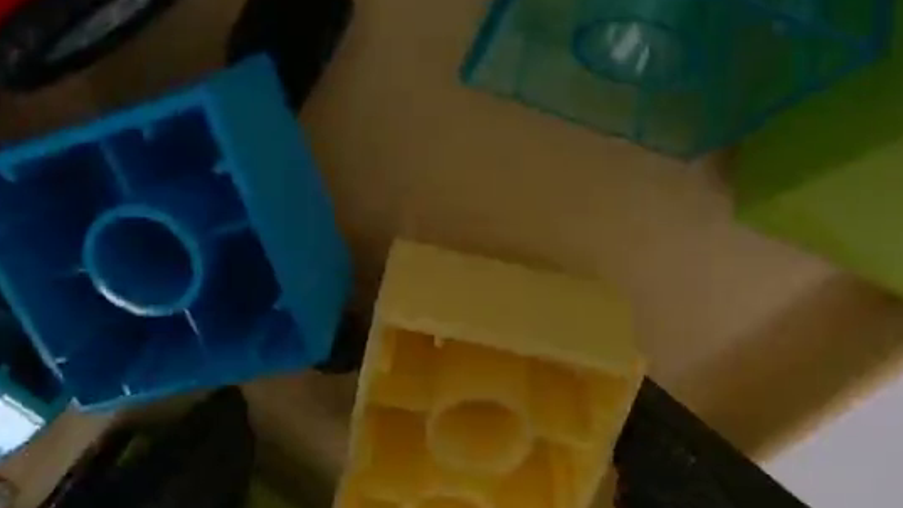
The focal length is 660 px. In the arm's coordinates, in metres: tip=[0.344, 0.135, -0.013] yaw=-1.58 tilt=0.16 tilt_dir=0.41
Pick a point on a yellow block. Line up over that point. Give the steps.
Yellow block: at (458, 441)
Spot straight below the gripper: (433, 414)
Offset right in the picture: about 0.004 m
Offset up in the picture: about 0.007 m (as if seen from straight overhead; perspective puts the point's pixel below the landing spot)
Picture right, in the arm's axes = (cos(yaw), sin(yaw)) = (cos(-1.58), sin(-1.58)) = (-0.009, -1.000)
Picture up, in the arm's axes = (-sin(yaw), cos(yaw)) = (1.000, -0.009)
Move = offset right * picture right + offset up * picture up = 0.004 * (-0.009, -1.000) + 0.007 * (1.000, -0.009) = (0.007, -0.004) m
New position = tip + move = (0.344, 0.135) + (0.007, -0.004) = (0.351, 0.131) m
Distance to move = sqrt(0.007^2 + (-0.004)^2) = 0.008 m
Lined up already (within 0.02 m)? 0.008 < 0.02, so yes
